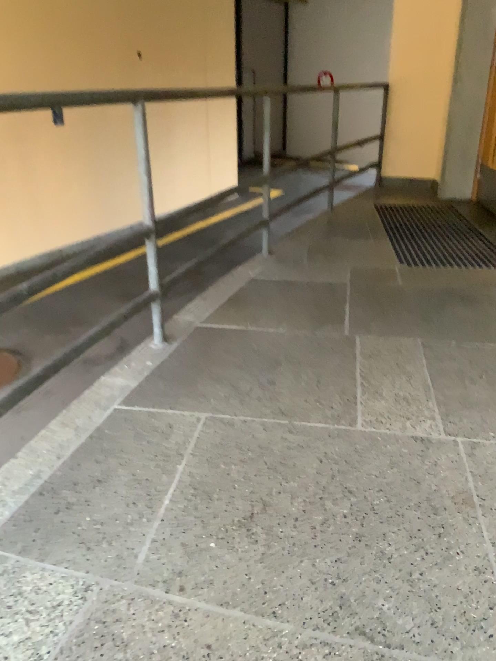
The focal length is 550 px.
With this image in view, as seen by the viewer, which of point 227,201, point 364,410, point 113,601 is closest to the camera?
point 113,601

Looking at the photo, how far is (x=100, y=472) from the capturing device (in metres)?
1.49

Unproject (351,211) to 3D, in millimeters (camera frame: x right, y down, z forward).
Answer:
(793, -848, 4207)

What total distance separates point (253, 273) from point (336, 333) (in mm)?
854

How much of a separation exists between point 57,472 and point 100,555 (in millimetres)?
346

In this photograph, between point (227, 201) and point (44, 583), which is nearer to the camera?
point (44, 583)

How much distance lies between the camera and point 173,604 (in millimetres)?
1104

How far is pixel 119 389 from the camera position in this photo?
188 centimetres

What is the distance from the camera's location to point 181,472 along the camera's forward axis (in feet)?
4.87

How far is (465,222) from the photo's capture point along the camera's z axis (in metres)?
4.09

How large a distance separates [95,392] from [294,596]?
40.3 inches

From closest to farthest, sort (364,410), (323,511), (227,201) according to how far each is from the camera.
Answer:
(323,511), (364,410), (227,201)

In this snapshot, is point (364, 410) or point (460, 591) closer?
point (460, 591)

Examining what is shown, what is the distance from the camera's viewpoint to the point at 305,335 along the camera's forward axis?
2266mm

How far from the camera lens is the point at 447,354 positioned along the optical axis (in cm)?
211

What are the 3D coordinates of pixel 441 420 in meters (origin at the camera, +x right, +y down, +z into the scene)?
(0.60, 0.30, 1.69)

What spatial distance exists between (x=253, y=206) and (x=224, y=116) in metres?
0.60

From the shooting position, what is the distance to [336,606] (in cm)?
109

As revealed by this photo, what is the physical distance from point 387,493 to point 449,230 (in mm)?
2952

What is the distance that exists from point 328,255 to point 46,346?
245 centimetres

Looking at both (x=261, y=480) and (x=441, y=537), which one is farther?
(x=261, y=480)

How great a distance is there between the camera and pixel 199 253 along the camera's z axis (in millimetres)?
2502

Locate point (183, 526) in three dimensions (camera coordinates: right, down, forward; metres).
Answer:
(-0.15, 0.48, 1.30)
